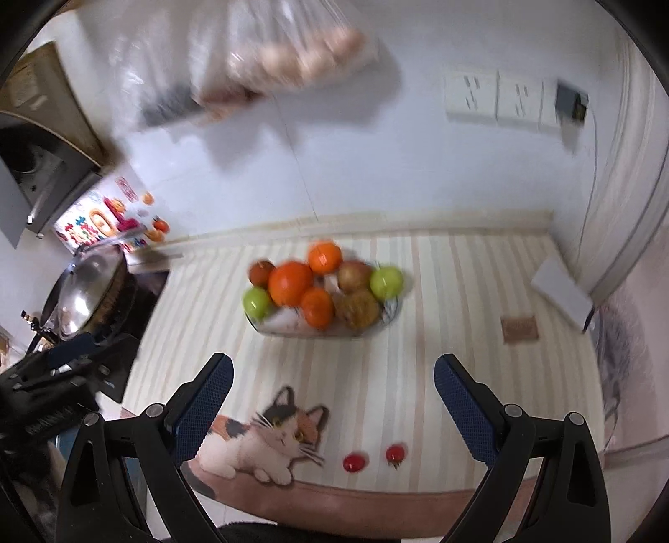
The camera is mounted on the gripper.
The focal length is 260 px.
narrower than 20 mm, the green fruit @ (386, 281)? no
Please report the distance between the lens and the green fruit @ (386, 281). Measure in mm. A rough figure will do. 388
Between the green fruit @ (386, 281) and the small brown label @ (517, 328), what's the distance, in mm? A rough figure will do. 250
